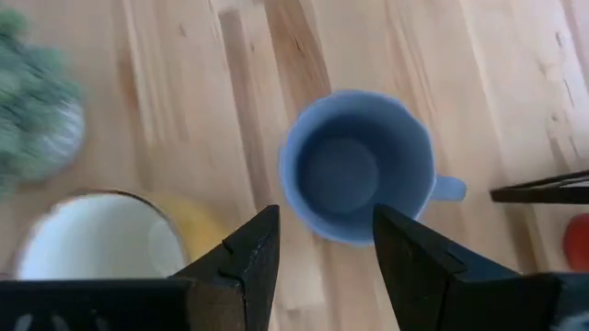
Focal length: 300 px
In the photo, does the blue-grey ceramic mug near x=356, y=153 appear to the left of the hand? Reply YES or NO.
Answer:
NO
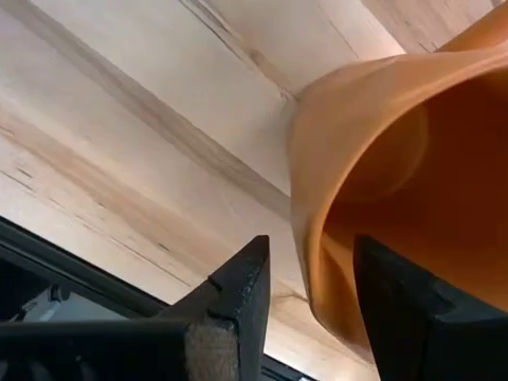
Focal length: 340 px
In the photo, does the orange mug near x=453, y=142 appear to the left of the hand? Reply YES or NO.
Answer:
NO
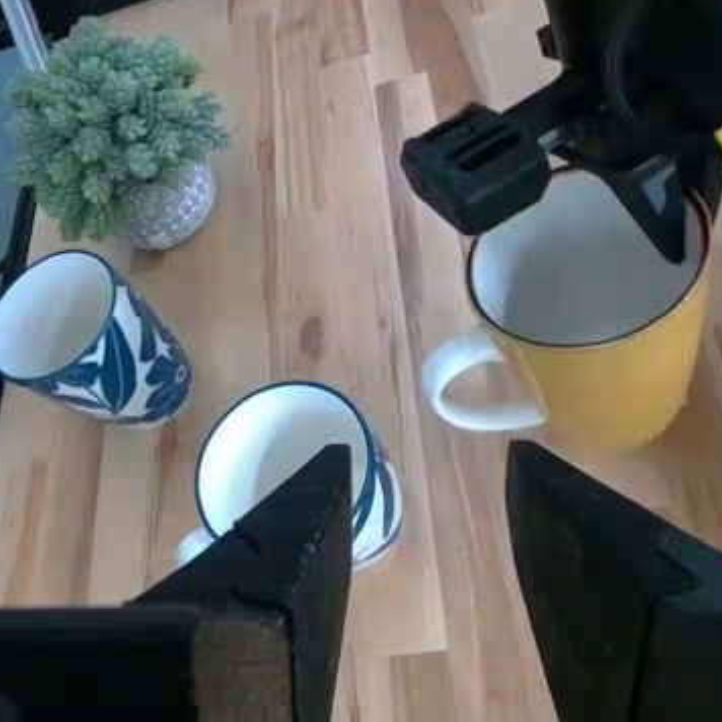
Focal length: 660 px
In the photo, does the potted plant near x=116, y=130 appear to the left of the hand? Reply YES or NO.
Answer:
YES
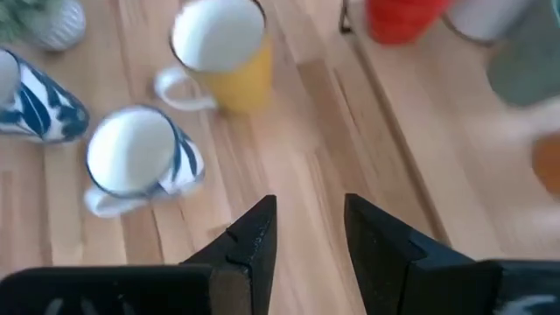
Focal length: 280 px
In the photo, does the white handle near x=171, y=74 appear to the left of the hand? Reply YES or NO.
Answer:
YES
